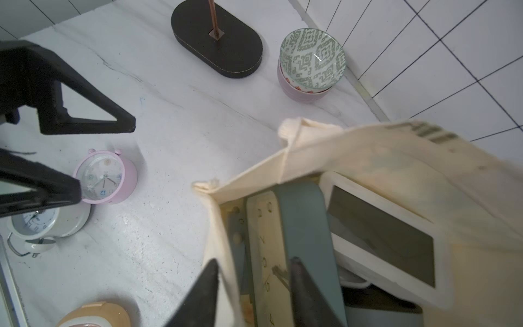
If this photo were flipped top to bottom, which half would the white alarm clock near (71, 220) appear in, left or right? Left
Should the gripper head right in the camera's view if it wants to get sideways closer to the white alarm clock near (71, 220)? No
